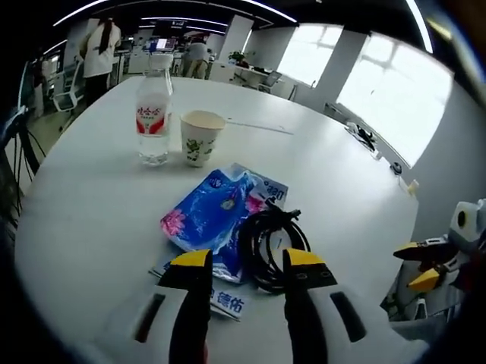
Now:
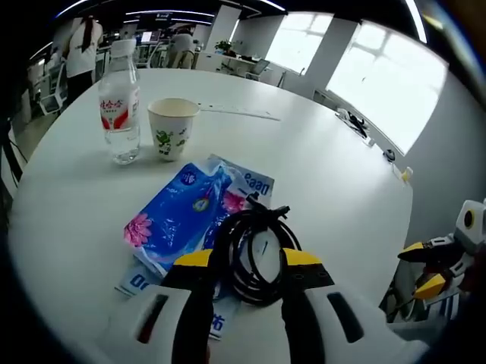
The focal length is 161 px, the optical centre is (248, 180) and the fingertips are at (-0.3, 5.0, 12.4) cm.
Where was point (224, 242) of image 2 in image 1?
[246, 236]
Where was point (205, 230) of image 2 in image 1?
[232, 226]
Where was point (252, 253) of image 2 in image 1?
[269, 247]
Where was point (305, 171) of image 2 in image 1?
[315, 181]
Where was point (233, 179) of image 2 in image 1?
[255, 184]
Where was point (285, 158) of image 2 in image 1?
[298, 169]
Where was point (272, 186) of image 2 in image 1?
[286, 193]
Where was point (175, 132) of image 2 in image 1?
[204, 141]
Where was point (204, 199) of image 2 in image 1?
[230, 200]
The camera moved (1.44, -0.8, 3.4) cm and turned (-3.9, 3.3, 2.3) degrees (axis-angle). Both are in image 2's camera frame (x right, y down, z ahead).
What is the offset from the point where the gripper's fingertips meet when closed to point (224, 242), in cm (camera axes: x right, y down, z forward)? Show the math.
Match in image 1: (246, 236)
Lens distortion: small
Without the rotation = (246, 236) rotated by (3.9, -3.3, -2.3) degrees = (239, 224)
Disparity in y = 224 − 242 = -18 px
Pixels from centre = 224 − 180 = 44 px
Depth = (focal length × move down − pixels from centre × move ahead) / disparity = (161 × (-0.8) − 44 × 3.4) / (-18) = (-128.8 − 149.6) / (-18) = -278.4 / (-18) = 15.5 cm
Right of the camera ≈ -2.5 cm
Down from the camera ≈ 6.3 cm
From the fingertips = (right, down, depth) − fingertips = (-2.5, 6.3, 15.5) − (-0.3, 5.0, 12.4) = (-2.2, 1.3, 3.1) cm
Between the fingers? no
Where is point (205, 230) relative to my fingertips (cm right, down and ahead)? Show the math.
Match in image 1: (232, 226)
Lens distortion: too large to triangulate
Estimated depth ≈ 13.5 cm
Right of the camera ≈ -3.8 cm
Down from the camera ≈ 4.5 cm
From the fingertips = (right, down, depth) − fingertips = (-3.8, 4.5, 13.5) − (-0.3, 5.0, 12.4) = (-3.5, -0.5, 1.1) cm
Between the fingers? maybe
